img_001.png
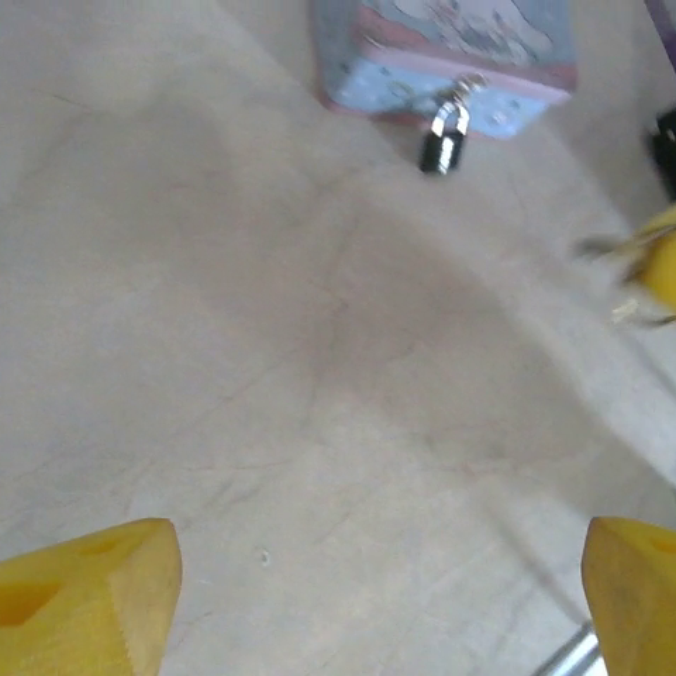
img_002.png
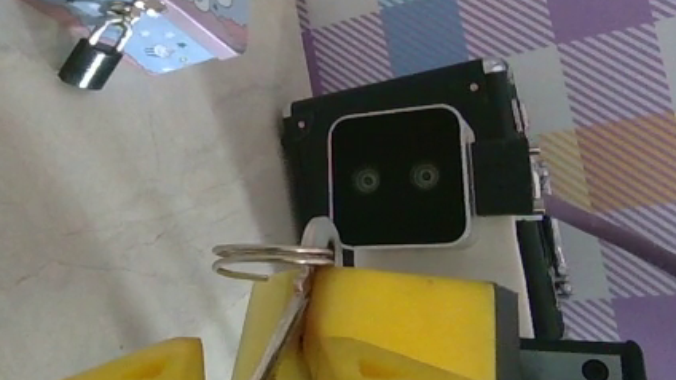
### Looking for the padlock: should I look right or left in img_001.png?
Right

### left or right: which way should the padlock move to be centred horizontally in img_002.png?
Right

